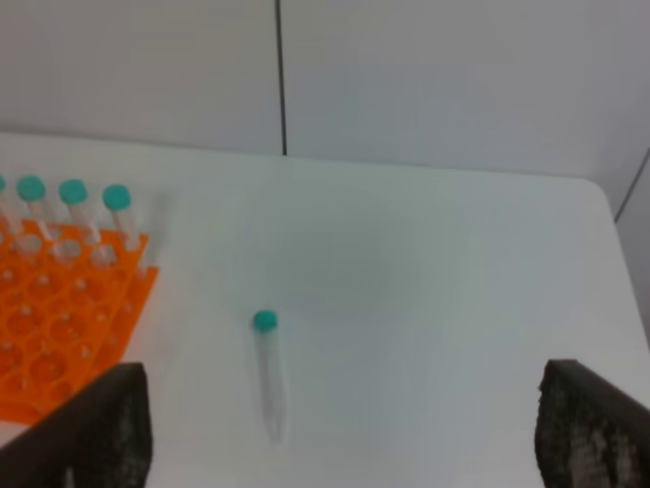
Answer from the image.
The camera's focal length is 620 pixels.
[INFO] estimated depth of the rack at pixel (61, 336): 19.2 in
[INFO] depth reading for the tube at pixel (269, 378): 20.3 in
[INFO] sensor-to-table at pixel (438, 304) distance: 22.5 in
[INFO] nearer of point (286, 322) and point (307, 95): Point (286, 322)
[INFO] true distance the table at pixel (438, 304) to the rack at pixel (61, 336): 12.7 in
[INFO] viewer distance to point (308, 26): 22.9 in
